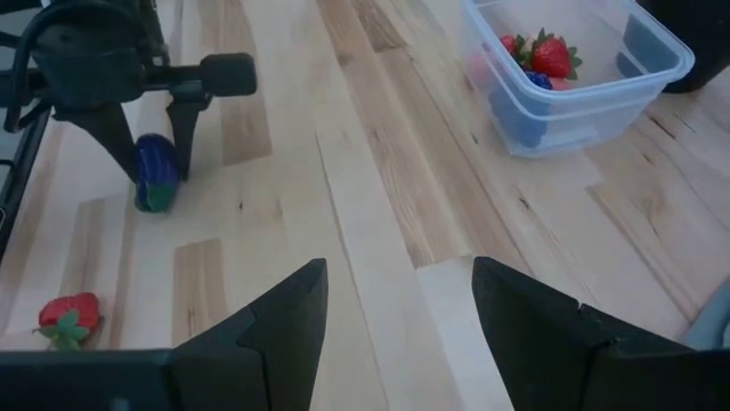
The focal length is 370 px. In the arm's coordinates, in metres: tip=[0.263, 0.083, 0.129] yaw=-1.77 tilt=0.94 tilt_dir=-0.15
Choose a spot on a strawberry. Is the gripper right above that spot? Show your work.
Strawberry: at (70, 317)
Spot straight below the gripper: (397, 367)
Error right in the picture ≈ -0.214 m
Error up in the picture ≈ 0.026 m
Picture right, in the arm's axes = (cos(yaw), sin(yaw)) = (cos(-1.77), sin(-1.77)) = (-0.198, -0.980)
Picture up, in the arm's axes = (-sin(yaw), cos(yaw)) = (0.980, -0.198)
Move = error right · picture right + error up · picture up = -0.214 · (-0.198, -0.980) + 0.026 · (0.980, -0.198) = (0.068, 0.205) m
Goal = tip + move = (0.263, 0.083) + (0.068, 0.205) = (0.331, 0.288) m
Length of the move = √(0.068² + 0.205²) = 0.216 m
Lined up (within 0.02 m)? 0.216 ≥ 0.02, so no
